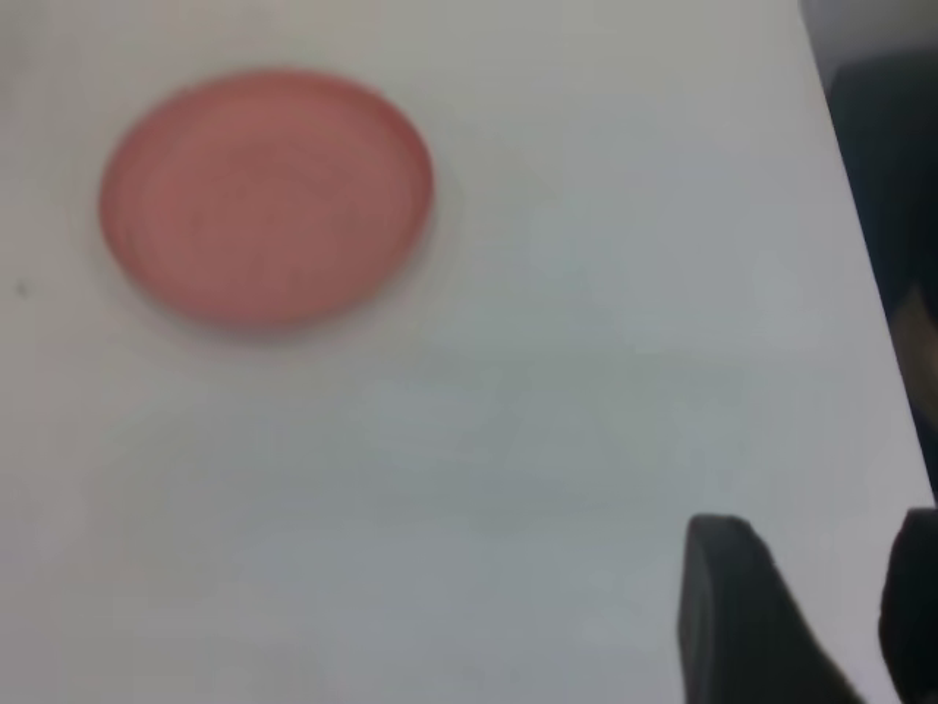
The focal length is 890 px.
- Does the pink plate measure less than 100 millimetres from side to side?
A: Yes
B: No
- B
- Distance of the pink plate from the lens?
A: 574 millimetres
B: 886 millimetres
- A
